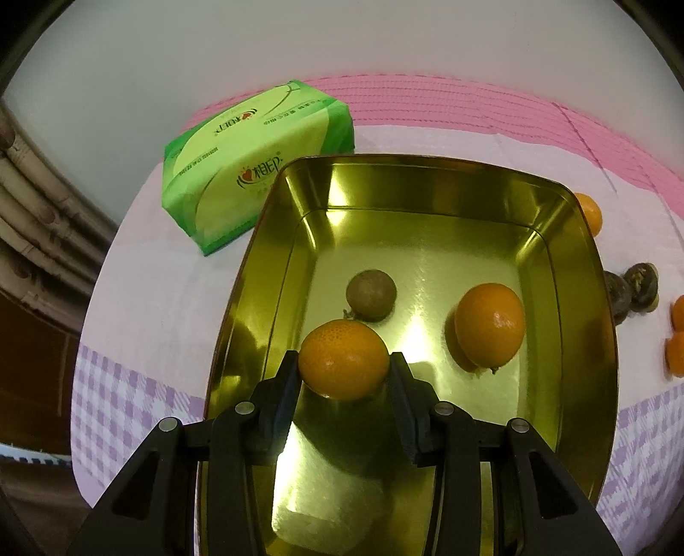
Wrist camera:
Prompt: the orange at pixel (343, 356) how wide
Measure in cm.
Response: Somewhere near 3.8 centimeters.

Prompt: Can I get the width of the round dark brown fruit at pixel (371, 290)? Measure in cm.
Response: I'd estimate 2.4 centimeters.

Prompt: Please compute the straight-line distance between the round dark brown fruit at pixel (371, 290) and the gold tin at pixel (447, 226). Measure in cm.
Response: It comes to 7.2 centimeters.

